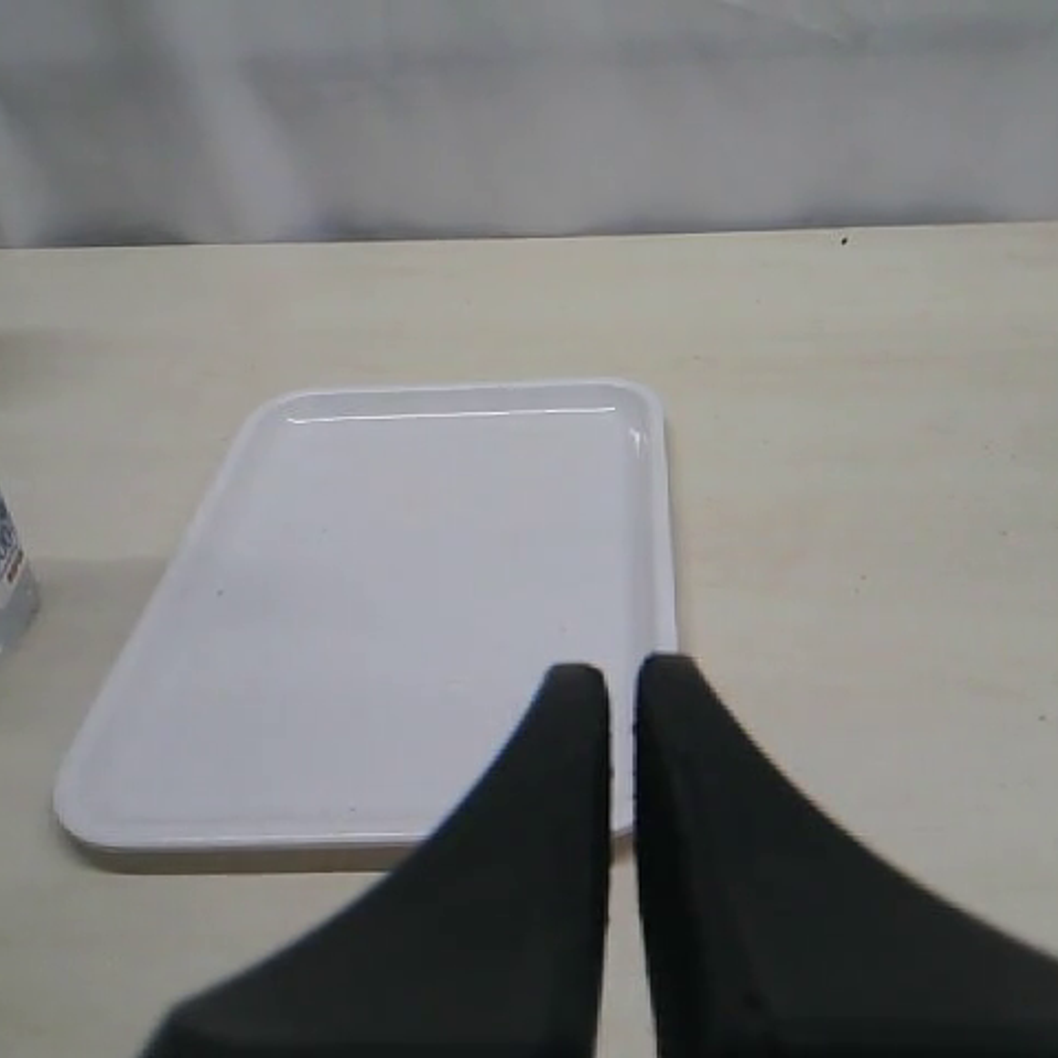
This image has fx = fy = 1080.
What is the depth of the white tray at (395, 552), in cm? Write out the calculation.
True span ~ 19.5 cm
Edge pixels: (137, 626), (672, 607)
Span in pixels = sqrt((672 - 137)**2 + (626 - 607)**2) = 535 px
Depth = focal length * true span / span in pixels = 1080 * 19.5 / 535 = 39.4 cm
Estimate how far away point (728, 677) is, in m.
0.37
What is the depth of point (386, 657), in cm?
38.7
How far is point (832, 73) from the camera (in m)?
0.64
